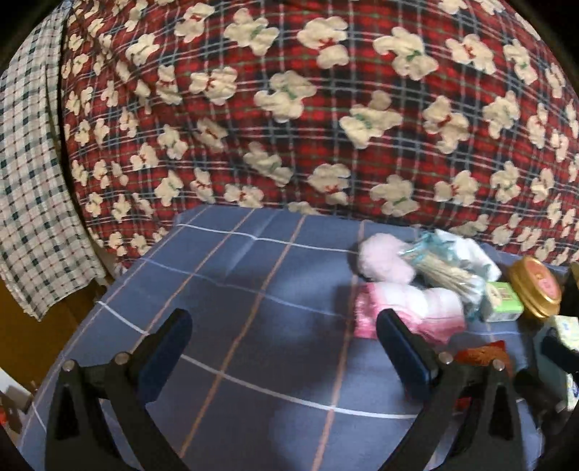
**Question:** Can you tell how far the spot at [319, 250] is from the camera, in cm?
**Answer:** 27.9 centimeters

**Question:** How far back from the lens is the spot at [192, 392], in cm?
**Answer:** 13.8 centimeters

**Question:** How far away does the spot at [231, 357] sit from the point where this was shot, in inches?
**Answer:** 6.6 inches

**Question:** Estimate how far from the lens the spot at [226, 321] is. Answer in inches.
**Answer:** 7.7 inches

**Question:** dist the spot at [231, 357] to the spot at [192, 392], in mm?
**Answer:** 47 millimeters

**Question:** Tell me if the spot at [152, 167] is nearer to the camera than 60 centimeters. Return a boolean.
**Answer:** True

